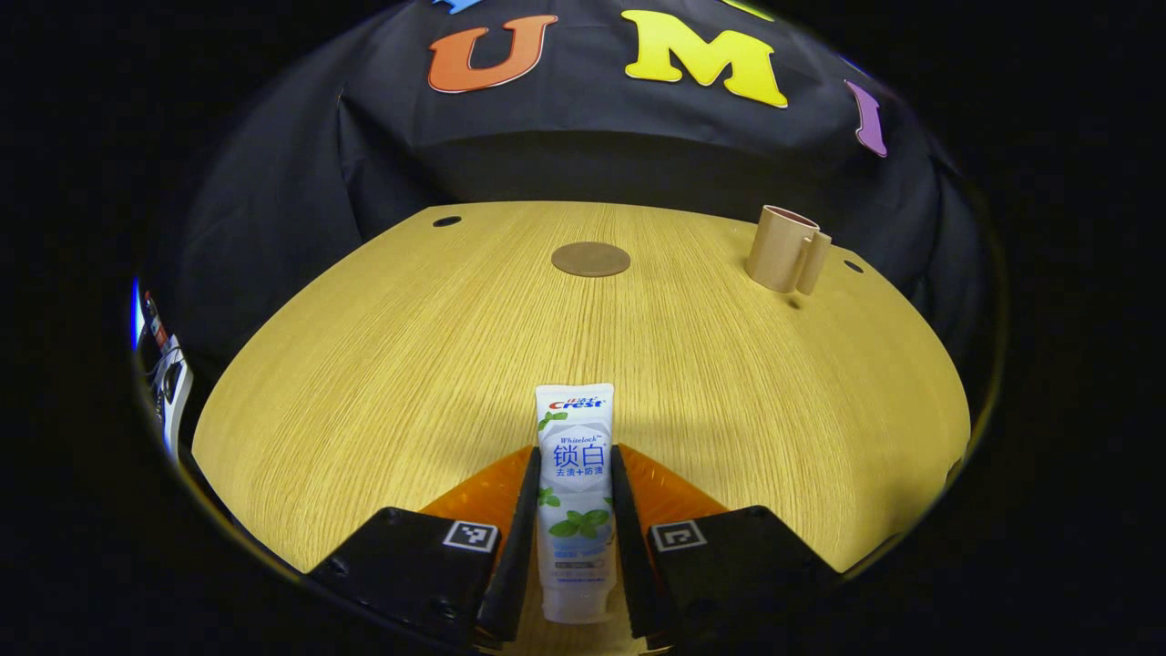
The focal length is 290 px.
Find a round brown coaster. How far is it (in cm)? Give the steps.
Position in the image: (590, 260)
Endpoints: (551, 259), (630, 259)
Span in pixels = 630 - 551 = 79 px
True span ~ 9.9 cm
Distance from the camera = focal length * true span / span in pixels = 290 * 9.9 / 79 = 36.3 cm
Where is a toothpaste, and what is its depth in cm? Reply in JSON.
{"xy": [574, 492], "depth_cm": 11.1}
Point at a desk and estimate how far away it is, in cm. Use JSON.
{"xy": [410, 364], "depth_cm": 20.6}
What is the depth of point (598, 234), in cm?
41.4
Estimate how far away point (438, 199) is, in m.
0.539
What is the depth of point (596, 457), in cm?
12.3
